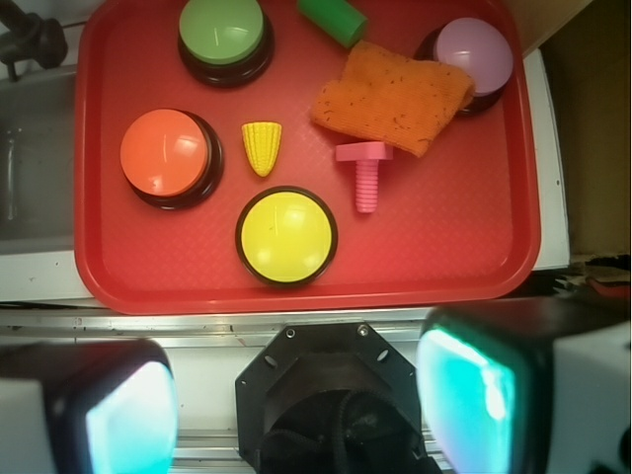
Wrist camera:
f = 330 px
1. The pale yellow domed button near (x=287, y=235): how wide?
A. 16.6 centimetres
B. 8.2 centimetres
B.
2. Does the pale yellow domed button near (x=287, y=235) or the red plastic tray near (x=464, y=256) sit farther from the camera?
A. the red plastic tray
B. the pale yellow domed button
A.
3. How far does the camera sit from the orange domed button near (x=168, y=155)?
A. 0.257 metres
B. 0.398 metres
A.
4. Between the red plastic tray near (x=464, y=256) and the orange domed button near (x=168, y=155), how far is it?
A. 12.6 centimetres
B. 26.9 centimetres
B.
